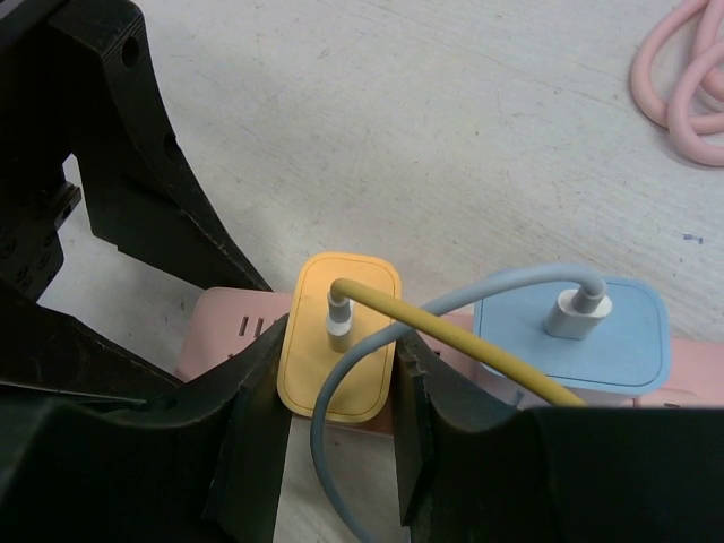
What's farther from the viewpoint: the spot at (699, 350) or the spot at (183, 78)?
Between the spot at (699, 350) and the spot at (183, 78), the greater distance from the camera belongs to the spot at (183, 78).
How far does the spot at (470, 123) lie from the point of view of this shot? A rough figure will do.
The camera depth at the spot at (470, 123) is 21 centimeters.
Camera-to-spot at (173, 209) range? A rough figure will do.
The camera depth at the spot at (173, 209) is 14 centimeters.
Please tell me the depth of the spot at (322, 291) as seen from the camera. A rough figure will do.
The estimated depth of the spot at (322, 291) from the camera is 11 centimeters.
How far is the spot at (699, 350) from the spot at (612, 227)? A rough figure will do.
From the spot at (699, 350) to the spot at (612, 227) it is 6 centimeters.
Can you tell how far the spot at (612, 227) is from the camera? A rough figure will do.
From the viewpoint of this photo, the spot at (612, 227) is 18 centimeters away.
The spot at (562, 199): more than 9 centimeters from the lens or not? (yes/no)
Yes.
